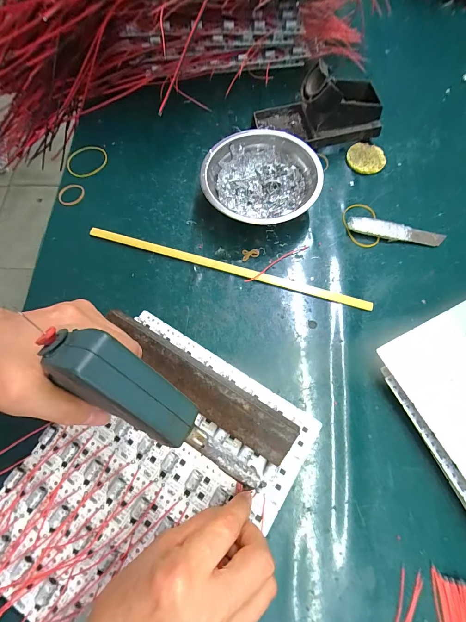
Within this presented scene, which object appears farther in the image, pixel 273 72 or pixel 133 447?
pixel 273 72

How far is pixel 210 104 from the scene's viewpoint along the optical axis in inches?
16.38

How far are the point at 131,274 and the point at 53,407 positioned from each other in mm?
173

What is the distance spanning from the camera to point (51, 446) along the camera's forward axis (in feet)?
0.870

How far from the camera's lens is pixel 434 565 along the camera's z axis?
9.15 inches

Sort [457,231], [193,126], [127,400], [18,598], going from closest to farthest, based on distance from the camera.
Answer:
[127,400], [18,598], [457,231], [193,126]

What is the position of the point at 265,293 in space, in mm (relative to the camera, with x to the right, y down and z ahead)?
(34, -18, 316)

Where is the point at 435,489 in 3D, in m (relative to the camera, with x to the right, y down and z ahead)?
(0.169, 0.149, 0.250)

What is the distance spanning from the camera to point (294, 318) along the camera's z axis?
11.98 inches

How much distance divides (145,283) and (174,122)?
247 millimetres

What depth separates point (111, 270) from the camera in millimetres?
328

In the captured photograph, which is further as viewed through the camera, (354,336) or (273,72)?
(273,72)

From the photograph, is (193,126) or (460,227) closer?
(460,227)

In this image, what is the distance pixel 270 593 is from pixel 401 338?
21.3cm

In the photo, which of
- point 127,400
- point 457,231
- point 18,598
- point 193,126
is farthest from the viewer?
point 193,126

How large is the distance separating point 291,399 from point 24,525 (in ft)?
0.803

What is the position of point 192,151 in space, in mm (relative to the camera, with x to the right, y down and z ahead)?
(-52, -207, 387)

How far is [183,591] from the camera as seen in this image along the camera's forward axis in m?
0.161

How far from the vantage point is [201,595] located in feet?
0.538

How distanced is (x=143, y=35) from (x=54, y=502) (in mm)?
530

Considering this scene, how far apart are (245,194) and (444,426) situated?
0.986 feet

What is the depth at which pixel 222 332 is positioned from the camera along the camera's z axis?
301 mm

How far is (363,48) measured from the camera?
437 millimetres
